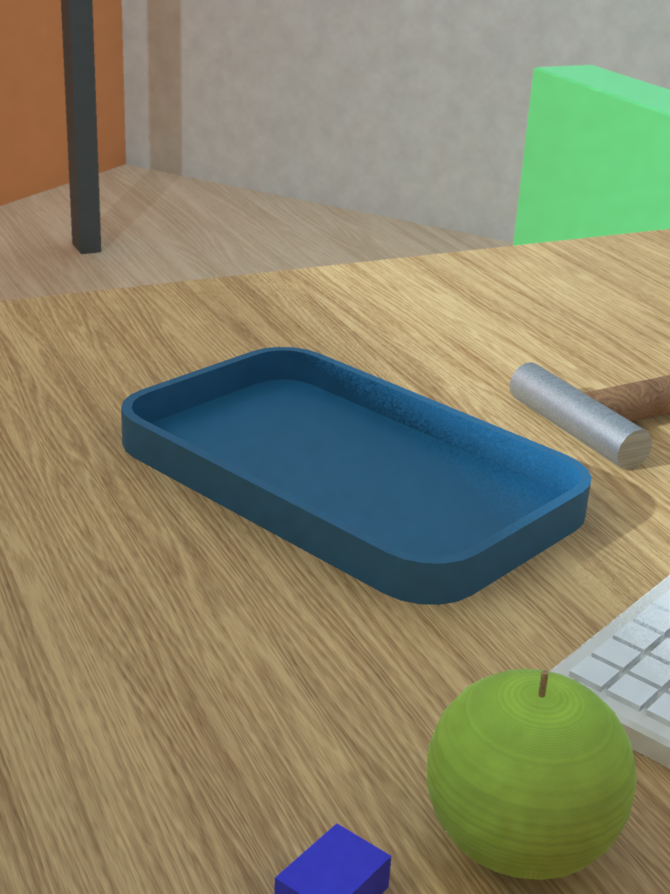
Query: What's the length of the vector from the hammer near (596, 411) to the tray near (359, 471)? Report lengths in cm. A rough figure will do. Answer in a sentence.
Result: A string stretched from the hammer near (596, 411) to the tray near (359, 471) would measure 16 cm.
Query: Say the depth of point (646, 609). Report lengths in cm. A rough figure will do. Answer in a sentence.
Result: The distance between the lens and point (646, 609) is 61 cm.
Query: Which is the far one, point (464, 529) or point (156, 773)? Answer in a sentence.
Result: Out of point (464, 529) and point (156, 773), the one further from the camera is point (464, 529).
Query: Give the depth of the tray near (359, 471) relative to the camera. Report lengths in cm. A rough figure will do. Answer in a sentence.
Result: Along the camera's viewing axis, the tray near (359, 471) is 75 cm out.
